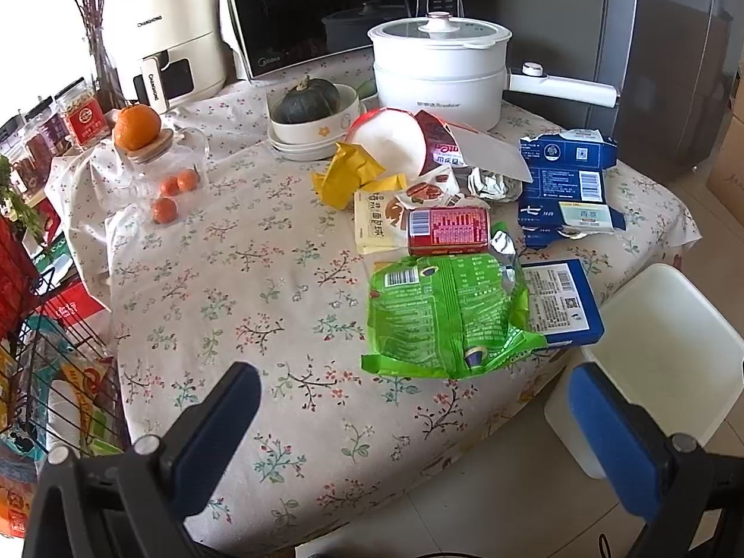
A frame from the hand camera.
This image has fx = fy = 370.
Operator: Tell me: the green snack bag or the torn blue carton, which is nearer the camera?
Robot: green snack bag
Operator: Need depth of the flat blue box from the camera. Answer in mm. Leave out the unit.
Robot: 323
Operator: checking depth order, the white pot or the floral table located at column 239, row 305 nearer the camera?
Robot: floral table
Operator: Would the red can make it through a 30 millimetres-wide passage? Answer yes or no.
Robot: No.
